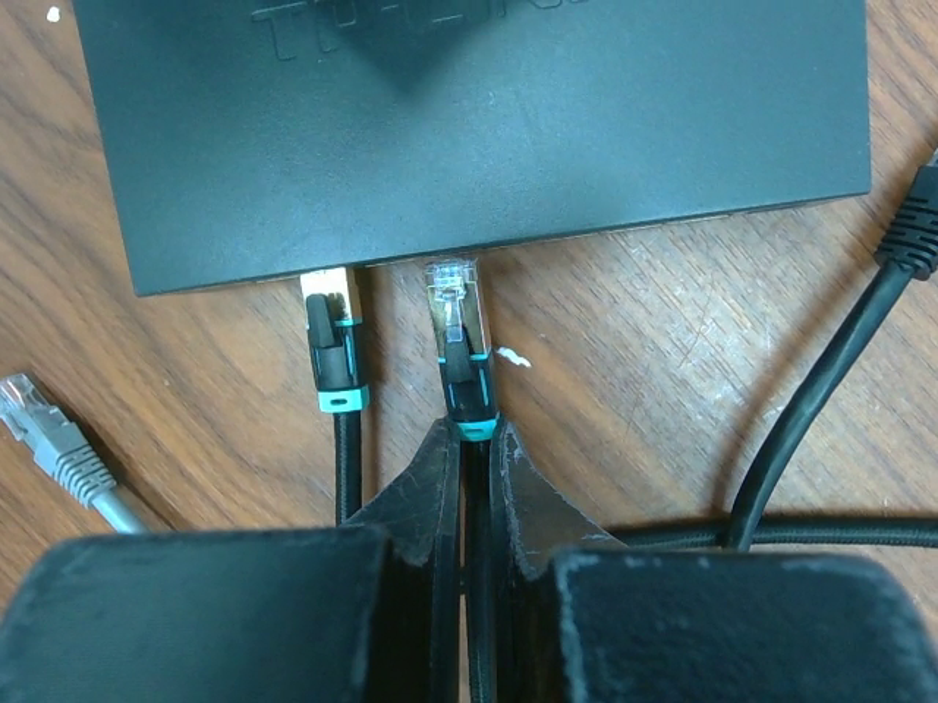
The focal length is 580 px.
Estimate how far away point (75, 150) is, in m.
0.155
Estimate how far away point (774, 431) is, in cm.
13.1
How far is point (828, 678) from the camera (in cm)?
3.0
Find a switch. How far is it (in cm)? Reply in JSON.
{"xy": [469, 132], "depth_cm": 11.2}
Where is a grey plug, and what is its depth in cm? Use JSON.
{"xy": [44, 419], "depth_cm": 15.8}
